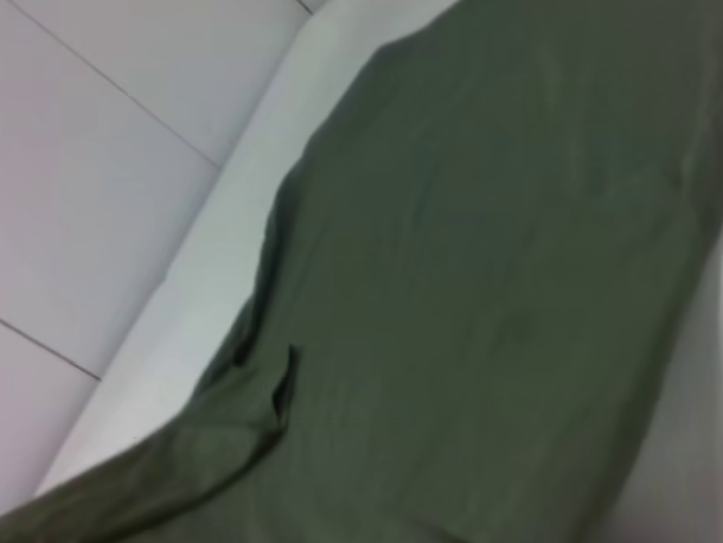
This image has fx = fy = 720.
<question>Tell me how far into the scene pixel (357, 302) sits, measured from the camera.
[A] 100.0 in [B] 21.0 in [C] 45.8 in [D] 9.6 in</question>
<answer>B</answer>
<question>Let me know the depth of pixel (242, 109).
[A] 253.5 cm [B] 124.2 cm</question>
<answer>B</answer>
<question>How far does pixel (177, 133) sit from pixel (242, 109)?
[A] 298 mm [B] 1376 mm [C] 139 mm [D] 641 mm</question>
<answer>C</answer>
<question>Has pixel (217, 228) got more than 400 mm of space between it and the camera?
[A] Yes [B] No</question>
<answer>A</answer>
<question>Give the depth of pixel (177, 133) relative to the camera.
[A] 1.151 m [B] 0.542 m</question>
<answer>A</answer>
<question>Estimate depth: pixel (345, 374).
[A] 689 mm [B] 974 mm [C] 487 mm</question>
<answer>C</answer>
